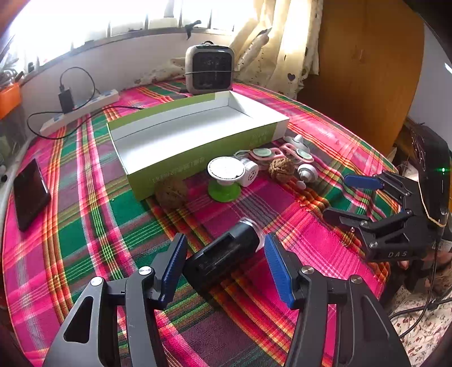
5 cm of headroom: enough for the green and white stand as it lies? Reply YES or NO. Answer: YES.
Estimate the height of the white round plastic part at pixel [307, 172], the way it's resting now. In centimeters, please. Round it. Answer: ~2 cm.
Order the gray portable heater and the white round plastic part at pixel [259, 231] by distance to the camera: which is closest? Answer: The white round plastic part.
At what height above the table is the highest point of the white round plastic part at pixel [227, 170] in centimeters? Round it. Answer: ~3 cm.
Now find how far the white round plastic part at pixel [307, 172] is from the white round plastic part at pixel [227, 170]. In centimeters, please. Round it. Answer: ~10 cm.
